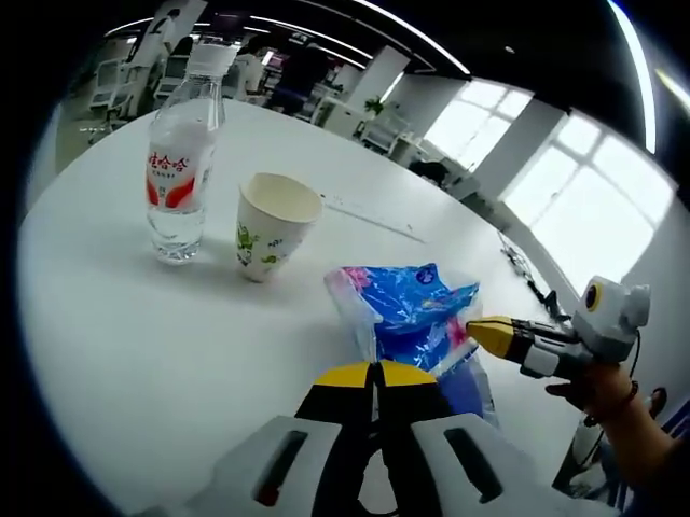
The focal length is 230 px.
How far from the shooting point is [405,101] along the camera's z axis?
4572 millimetres

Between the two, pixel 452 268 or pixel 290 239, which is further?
pixel 452 268

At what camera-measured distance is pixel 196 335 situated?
129mm

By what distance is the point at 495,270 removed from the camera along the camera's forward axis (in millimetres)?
638

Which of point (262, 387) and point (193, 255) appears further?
point (193, 255)

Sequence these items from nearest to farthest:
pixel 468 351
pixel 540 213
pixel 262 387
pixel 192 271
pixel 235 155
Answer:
pixel 262 387, pixel 192 271, pixel 468 351, pixel 235 155, pixel 540 213

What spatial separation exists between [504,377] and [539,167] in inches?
111.07

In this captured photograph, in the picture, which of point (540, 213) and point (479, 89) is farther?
point (479, 89)

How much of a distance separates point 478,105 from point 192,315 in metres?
4.391

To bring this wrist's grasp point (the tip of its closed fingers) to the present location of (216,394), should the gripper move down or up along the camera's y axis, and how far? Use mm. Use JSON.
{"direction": "down", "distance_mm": 36}

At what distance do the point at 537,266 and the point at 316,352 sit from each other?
2.433 m

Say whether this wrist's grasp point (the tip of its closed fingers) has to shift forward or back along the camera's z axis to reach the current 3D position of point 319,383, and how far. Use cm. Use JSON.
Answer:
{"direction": "back", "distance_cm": 3.6}

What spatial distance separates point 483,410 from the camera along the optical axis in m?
0.205

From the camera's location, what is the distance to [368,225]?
382 millimetres

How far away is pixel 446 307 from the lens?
0.571 ft

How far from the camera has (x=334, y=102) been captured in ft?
7.528

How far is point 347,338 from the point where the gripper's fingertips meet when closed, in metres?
0.085

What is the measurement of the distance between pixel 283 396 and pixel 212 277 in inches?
4.65

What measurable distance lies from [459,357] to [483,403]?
10.3 centimetres

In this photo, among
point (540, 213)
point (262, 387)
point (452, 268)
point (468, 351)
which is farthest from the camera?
point (540, 213)

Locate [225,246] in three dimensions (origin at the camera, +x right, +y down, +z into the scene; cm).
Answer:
(-14.4, -2.1, 19.8)

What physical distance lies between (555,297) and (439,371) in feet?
3.479

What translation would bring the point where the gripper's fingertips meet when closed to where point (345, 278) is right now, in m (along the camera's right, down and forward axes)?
(-0.012, -0.043, 0.025)

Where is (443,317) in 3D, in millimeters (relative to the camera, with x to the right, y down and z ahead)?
(59, 40, 170)

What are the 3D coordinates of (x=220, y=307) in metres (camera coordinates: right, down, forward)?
(-0.121, 0.033, 0.156)

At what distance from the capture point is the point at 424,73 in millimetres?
4108

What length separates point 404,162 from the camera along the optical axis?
2.912m
